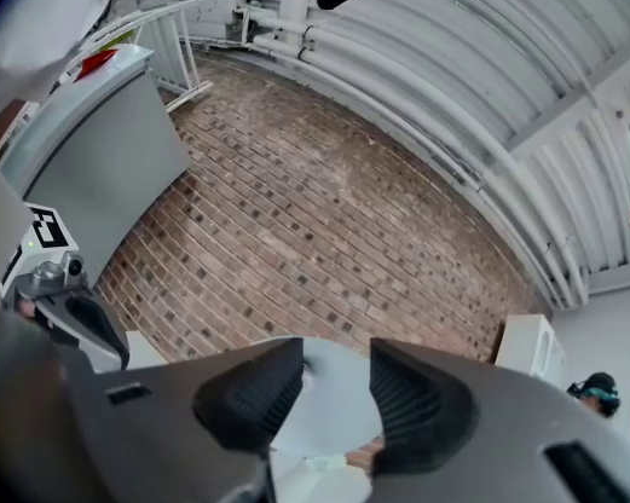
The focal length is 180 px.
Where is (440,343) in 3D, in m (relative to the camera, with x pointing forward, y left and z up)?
(0.798, -0.671, -0.515)

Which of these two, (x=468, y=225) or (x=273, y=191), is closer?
(x=273, y=191)

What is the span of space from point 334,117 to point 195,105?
97.8 cm

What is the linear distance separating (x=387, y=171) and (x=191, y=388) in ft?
3.972

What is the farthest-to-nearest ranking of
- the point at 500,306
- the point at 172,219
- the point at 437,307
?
the point at 500,306 > the point at 437,307 > the point at 172,219

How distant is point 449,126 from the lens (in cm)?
80.2

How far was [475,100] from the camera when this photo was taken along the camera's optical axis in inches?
29.60

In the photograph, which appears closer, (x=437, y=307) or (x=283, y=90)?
(x=437, y=307)

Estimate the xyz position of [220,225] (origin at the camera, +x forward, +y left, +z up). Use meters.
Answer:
(0.787, 0.430, 0.115)

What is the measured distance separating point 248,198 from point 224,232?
19.6 centimetres

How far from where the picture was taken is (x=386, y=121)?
42.89 inches

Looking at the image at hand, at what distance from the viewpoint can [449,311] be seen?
2.788ft

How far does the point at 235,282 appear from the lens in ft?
2.434

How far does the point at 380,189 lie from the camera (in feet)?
3.170

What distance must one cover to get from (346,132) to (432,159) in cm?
69.9

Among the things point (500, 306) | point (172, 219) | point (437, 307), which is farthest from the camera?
point (500, 306)

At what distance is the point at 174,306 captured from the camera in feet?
2.224

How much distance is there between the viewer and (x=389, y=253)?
34.57 inches

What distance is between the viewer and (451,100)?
665mm

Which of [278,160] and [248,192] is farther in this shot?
[278,160]

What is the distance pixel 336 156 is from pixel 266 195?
471 millimetres

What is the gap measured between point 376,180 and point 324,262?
1.913 feet

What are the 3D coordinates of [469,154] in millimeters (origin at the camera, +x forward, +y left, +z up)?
(820, -960, 614)
